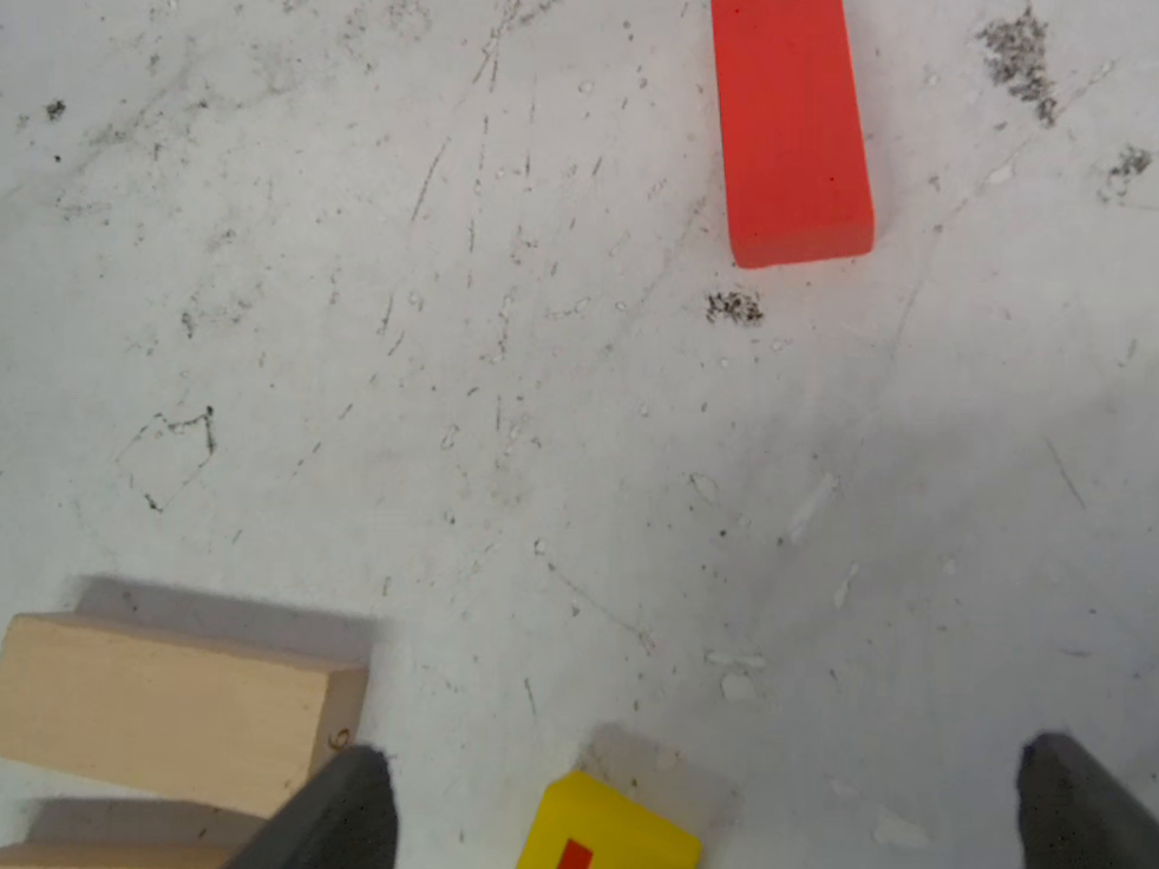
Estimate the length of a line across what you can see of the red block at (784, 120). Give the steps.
Physical size ≈ 2.8 cm
Opposite edges: (722, 128), (857, 111)
Size in pixels = √((857 − 722)² + (128 − 111)²) = 136 px
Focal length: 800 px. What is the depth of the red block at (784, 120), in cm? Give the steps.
Depth = focal length × physical size ÷ size in pixels = 800 × 2.8 ÷ 136 = 16.5 cm
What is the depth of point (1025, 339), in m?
0.16
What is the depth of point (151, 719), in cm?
15.7
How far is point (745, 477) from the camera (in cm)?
16.5
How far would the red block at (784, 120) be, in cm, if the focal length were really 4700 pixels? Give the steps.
Depth = focal length × physical size ÷ size in pixels = 4700 × 2.8 ÷ 136 = 96.8 cm
